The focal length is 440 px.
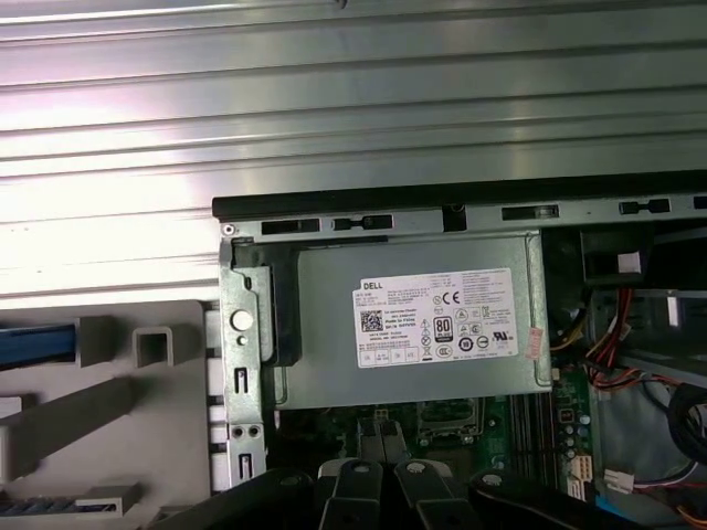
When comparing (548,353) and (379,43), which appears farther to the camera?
(379,43)

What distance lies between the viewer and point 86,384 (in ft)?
1.177

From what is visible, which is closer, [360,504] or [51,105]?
[360,504]

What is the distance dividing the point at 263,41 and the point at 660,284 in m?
0.363

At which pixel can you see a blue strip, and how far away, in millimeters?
(39, 346), 290 millimeters

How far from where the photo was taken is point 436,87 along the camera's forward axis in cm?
37.9

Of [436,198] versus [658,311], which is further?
[658,311]

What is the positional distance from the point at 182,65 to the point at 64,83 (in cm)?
10.4

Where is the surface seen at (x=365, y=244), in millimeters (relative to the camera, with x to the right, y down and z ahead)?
(6, -13, 211)

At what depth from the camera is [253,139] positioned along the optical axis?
14.77 inches

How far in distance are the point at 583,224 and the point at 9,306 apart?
1.432 feet

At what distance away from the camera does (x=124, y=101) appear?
376 mm

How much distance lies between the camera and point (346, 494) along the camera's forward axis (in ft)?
0.314

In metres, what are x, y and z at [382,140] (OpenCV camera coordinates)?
(0.025, -0.112, 0.376)

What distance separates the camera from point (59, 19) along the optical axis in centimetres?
37.8

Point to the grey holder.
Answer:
[133, 374]

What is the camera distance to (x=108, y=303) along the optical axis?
36.8cm

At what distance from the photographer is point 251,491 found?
97 mm

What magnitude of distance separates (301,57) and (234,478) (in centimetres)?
33.5
